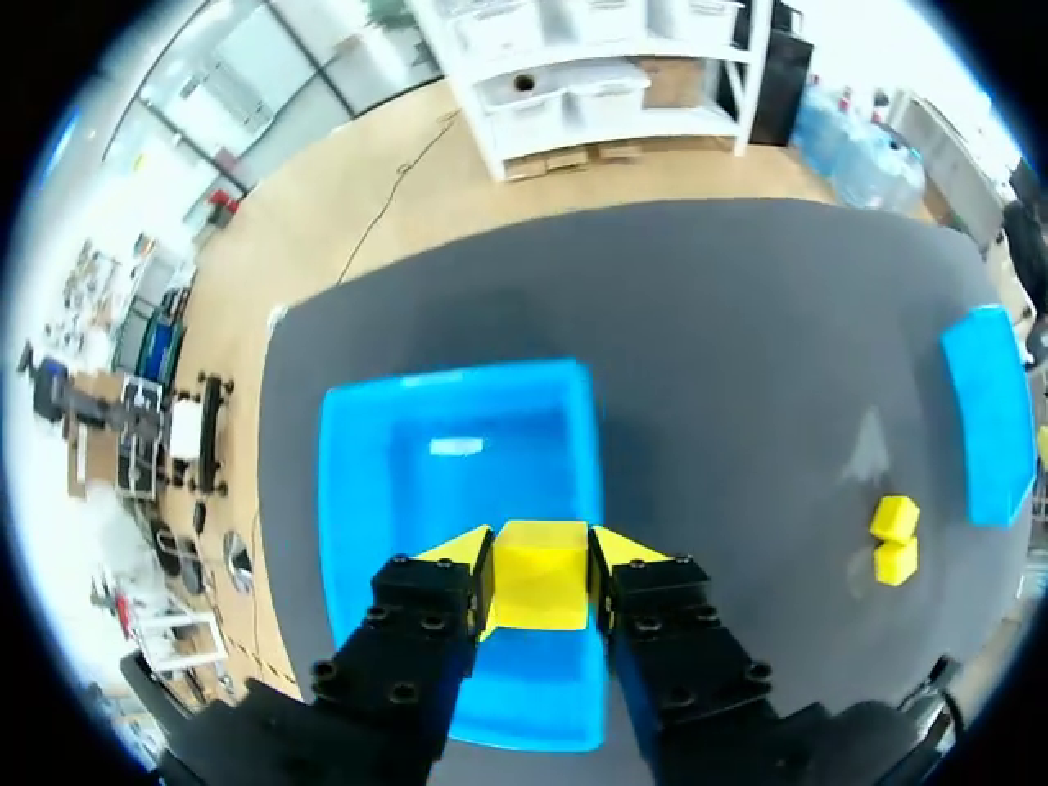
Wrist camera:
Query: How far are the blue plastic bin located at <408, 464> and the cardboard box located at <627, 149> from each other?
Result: 57.4 inches
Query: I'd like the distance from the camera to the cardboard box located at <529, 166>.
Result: 46.9 inches
